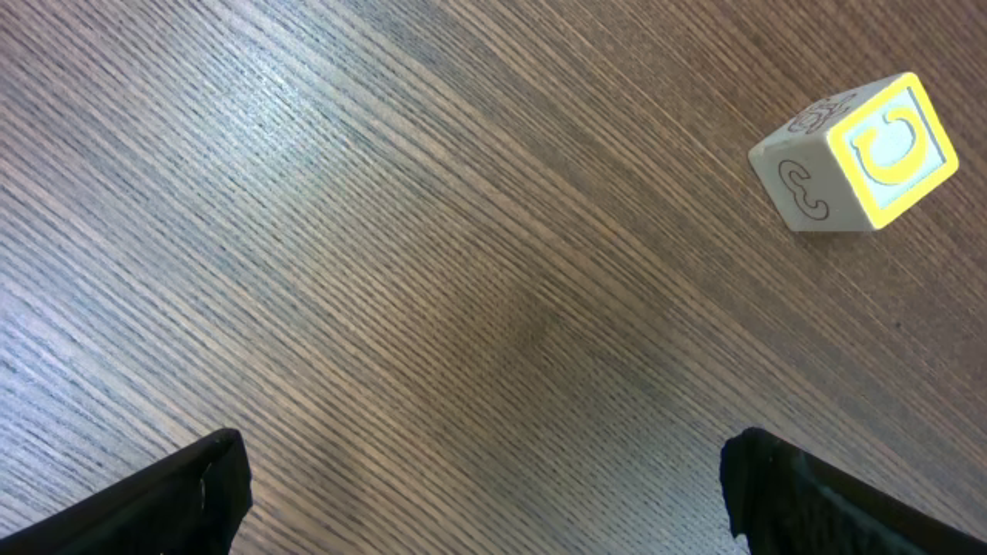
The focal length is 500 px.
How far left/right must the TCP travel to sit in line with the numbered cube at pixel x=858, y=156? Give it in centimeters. Right 9.3 cm.
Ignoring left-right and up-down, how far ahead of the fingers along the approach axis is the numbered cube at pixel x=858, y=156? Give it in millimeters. 57 mm.
